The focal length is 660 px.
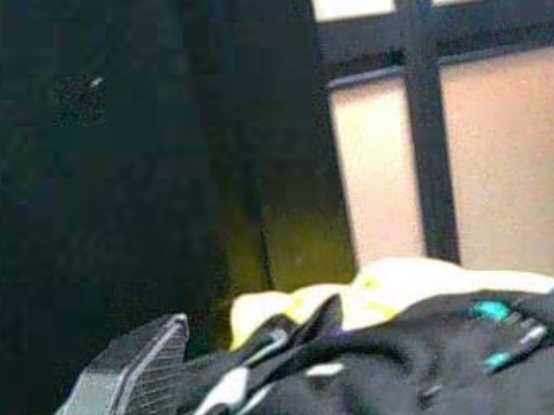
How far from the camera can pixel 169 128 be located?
46.5 centimetres

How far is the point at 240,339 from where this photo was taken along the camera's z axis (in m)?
0.449

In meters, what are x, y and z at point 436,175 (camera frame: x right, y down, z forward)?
(0.236, -0.046, 0.962)

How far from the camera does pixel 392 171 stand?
3.065 ft

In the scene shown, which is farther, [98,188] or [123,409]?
[98,188]

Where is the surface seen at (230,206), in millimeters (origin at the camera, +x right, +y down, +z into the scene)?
(-34, 0, 496)

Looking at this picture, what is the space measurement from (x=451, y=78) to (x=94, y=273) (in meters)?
0.685

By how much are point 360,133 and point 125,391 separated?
84.5 cm

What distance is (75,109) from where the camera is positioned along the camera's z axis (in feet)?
1.411

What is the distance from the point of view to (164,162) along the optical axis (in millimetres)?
463

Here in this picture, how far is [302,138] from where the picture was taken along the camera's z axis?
1.758 ft

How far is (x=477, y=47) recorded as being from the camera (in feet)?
3.210

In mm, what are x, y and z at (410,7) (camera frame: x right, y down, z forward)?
(187, -278, 924)

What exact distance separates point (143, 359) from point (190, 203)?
385 mm

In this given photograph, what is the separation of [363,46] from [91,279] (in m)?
0.585

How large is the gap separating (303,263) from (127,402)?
45.7cm

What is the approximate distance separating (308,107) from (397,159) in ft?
1.390

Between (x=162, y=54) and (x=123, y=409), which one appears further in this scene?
(x=162, y=54)

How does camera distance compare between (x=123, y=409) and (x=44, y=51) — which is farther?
(x=44, y=51)

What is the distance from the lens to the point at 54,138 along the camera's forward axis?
16.65 inches

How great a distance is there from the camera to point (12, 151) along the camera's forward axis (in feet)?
1.344
